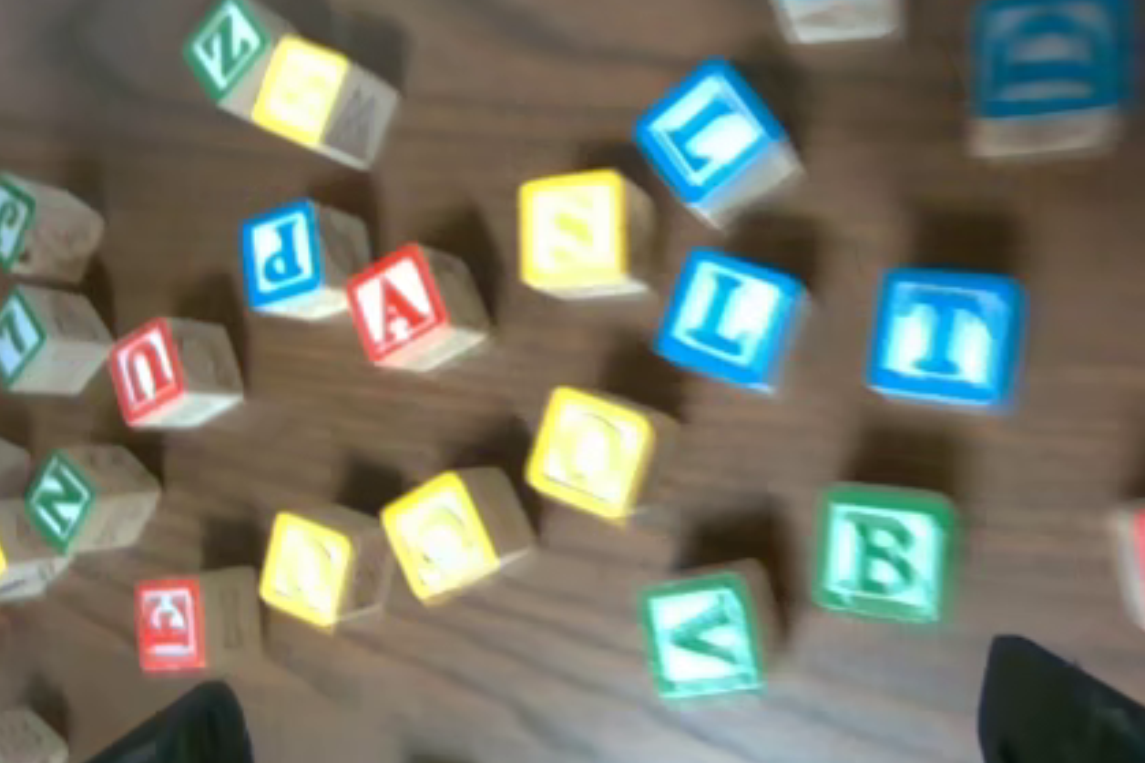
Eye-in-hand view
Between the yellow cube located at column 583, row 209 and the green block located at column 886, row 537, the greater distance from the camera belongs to the yellow cube.
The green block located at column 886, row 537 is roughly 0.030 meters across.
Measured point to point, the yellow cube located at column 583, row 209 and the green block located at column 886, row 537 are 0.119 meters apart.
